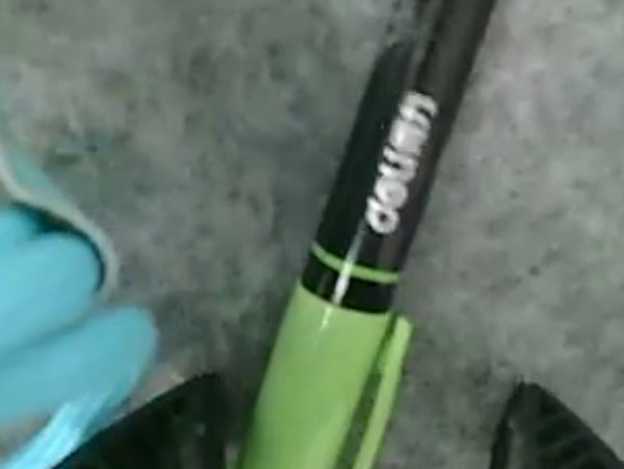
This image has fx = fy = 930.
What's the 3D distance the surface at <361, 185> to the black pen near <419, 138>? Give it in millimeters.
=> 8 millimeters
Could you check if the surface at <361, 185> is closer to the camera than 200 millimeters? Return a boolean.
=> true
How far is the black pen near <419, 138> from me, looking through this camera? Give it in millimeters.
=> 105 millimeters
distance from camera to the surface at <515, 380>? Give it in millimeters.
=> 119 millimeters
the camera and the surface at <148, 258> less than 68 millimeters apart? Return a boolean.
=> false
